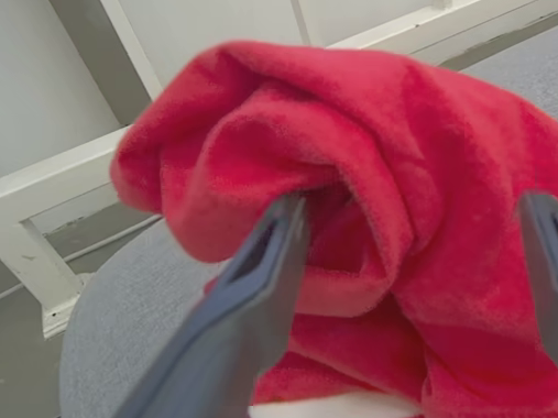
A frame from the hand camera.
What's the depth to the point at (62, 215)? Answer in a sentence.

The estimated depth of the point at (62, 215) from the camera is 0.777 metres.

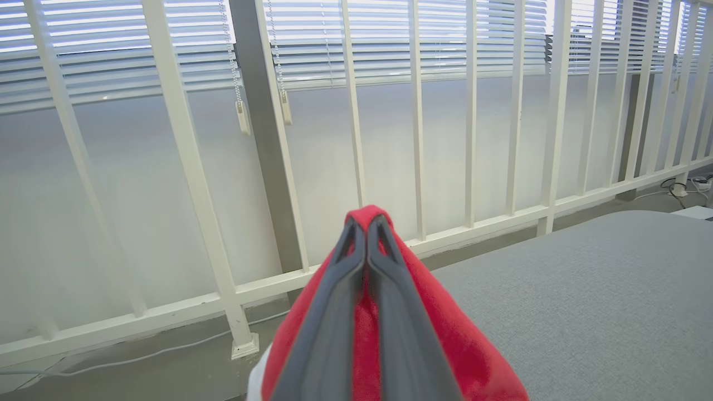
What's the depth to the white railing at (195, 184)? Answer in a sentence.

The estimated depth of the white railing at (195, 184) from the camera is 0.598 metres.

